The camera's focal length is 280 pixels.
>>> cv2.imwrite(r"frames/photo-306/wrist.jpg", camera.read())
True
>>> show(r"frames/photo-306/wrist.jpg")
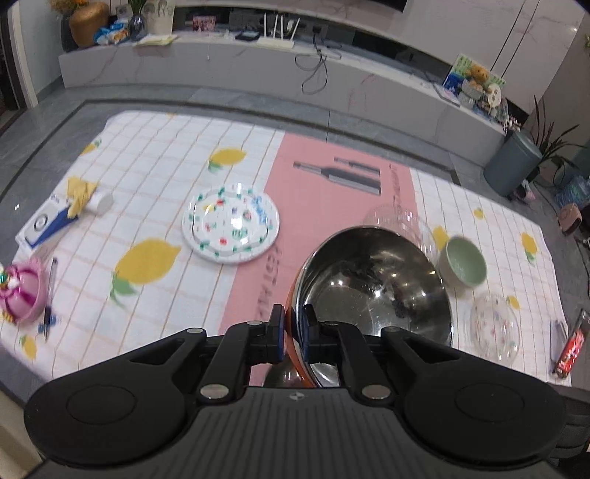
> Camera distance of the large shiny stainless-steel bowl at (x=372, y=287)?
approximately 7.8 inches
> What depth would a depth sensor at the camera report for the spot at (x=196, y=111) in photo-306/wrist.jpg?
approximately 48.2 inches
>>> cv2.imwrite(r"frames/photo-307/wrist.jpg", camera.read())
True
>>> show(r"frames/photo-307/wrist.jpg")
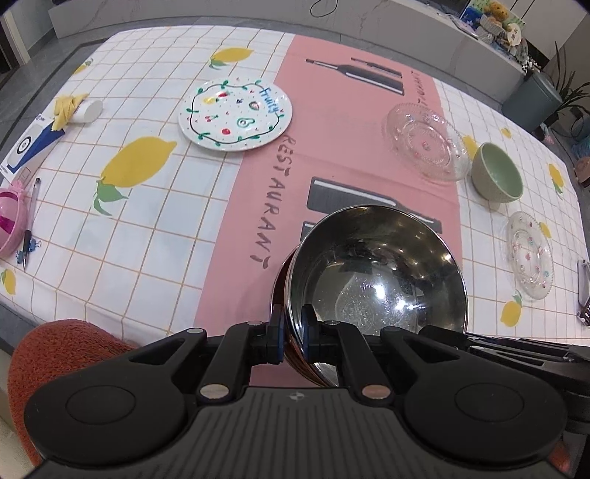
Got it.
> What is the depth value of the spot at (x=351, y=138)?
approximately 13.3 inches
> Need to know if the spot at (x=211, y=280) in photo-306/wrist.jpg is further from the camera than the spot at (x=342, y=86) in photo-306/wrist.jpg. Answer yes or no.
no
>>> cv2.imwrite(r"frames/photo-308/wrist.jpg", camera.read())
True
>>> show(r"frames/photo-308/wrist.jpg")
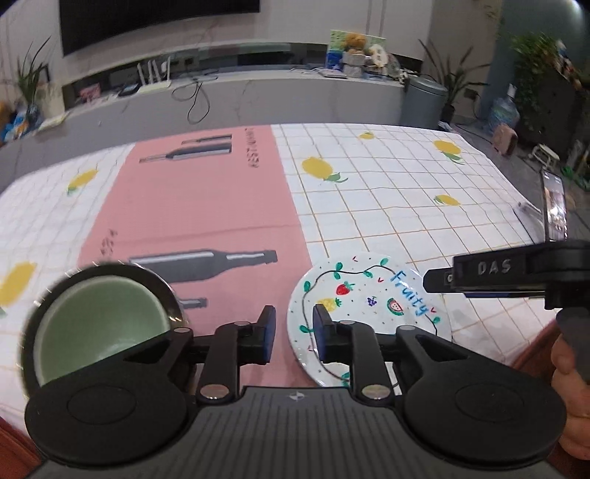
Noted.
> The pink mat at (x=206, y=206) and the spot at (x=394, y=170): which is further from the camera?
the spot at (x=394, y=170)
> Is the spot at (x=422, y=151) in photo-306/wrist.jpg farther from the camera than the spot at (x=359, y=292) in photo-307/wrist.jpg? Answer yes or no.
yes
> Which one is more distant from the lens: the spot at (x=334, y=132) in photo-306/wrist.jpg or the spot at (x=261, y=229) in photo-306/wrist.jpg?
the spot at (x=334, y=132) in photo-306/wrist.jpg
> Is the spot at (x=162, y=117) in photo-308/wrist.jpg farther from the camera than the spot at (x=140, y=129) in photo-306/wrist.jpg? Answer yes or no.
yes
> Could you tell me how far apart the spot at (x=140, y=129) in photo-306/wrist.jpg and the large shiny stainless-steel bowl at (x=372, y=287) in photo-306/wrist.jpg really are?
approximately 22.6 inches
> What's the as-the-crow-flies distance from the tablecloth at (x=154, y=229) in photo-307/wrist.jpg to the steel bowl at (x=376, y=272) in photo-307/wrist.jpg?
approximately 8.7 inches
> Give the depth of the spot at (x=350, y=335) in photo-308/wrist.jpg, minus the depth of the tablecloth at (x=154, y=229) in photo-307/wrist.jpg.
-6.4 inches
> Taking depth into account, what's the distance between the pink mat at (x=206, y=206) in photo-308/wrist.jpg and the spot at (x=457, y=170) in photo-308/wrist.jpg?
approximately 18.6 inches
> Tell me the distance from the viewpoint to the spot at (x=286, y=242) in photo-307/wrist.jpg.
approximately 11.0 inches
